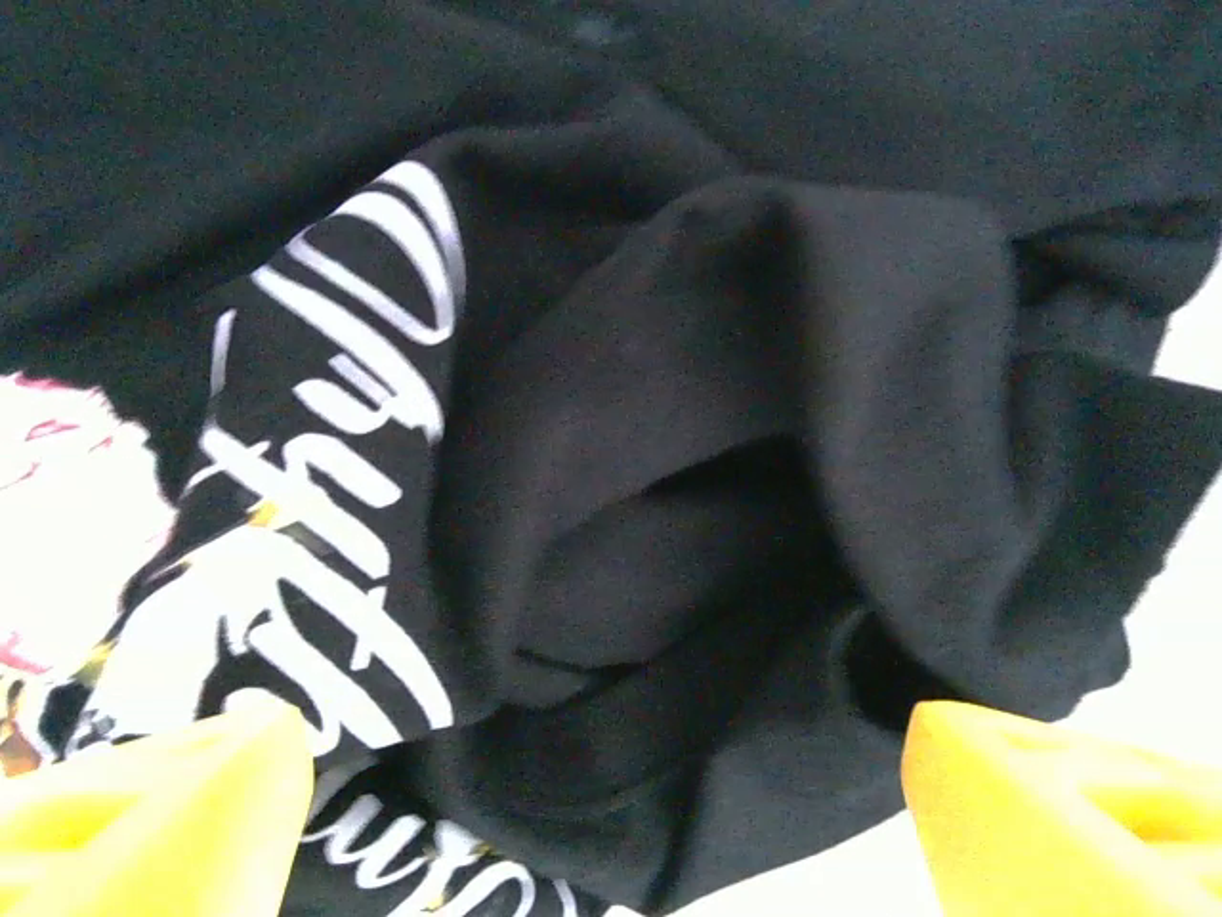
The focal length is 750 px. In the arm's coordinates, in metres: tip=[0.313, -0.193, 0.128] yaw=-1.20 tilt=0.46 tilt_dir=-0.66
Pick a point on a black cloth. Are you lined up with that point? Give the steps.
Black cloth: pixel (701, 316)
Spot straight below the gripper: (508, 612)
Offset right in the picture: about 0.044 m
Offset up in the picture: about 0.049 m
Picture right, in the arm's axes = (cos(yaw), sin(yaw)) = (cos(-1.20), sin(-1.20)) = (0.362, -0.932)
Picture up, in the arm's axes = (-sin(yaw), cos(yaw)) = (0.932, 0.362)
Move = offset right * picture right + offset up * picture up = 0.044 * (0.362, -0.932) + 0.049 * (0.932, 0.362) = (0.062, -0.023) m
Goal = tip + move = (0.313, -0.193) + (0.062, -0.023) = (0.375, -0.216) m
Length of the move = sqrt(0.062^2 + (-0.023)^2) = 0.066 m
Lined up (within 0.02 m)? 0.066 >= 0.02, so no
